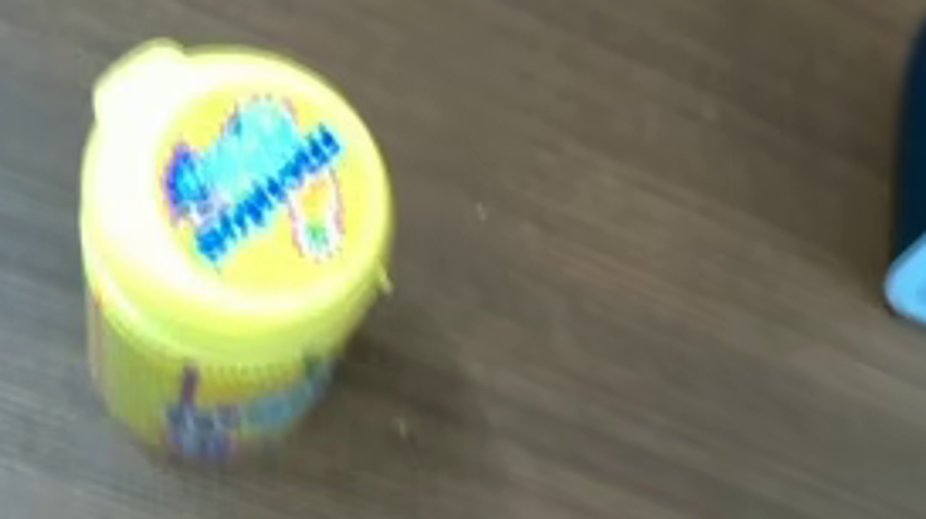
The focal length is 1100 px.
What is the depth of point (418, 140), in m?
0.320
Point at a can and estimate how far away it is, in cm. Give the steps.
Position in the image: (232, 174)
Edges: (83, 251), (384, 251)
Apparent size = 384 - 83 = 301 px
Real size: about 5.1 cm
Distance = focal length * real size / apparent size = 1100 * 5.1 / 301 = 18.6 cm
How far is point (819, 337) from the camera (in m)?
0.332
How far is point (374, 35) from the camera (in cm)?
33.1
